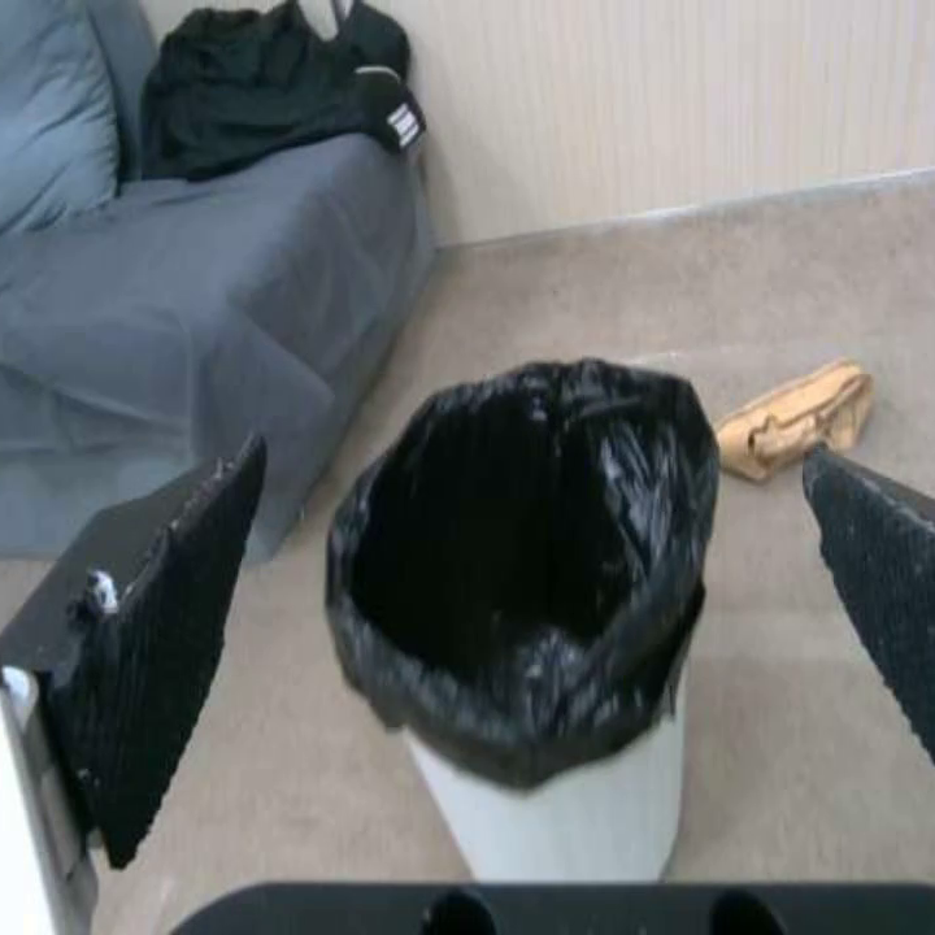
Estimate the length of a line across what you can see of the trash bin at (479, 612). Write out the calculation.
Actual size ≈ 21.8 cm
Edges: (324, 594), (689, 637)
Apparent size = sqrt((689 - 324)^2 + (637 - 594)^2) = 368 px
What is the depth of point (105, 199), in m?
1.190
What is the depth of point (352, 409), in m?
1.063
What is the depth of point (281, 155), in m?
1.060
